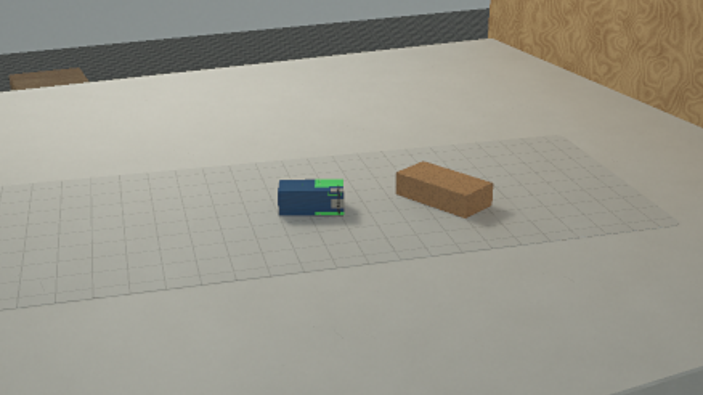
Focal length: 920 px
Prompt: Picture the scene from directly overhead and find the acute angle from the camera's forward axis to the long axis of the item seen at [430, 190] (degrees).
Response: 47 degrees

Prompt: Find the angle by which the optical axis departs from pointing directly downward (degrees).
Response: 67 degrees

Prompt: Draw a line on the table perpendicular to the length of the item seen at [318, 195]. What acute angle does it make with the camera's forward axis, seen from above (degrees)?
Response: 1 degree

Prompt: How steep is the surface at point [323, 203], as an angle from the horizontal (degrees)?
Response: 90 degrees

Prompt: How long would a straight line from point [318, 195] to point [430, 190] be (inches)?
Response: 4.4 inches

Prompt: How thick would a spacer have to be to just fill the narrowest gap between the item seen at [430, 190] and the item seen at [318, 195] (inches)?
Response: 2.2 inches

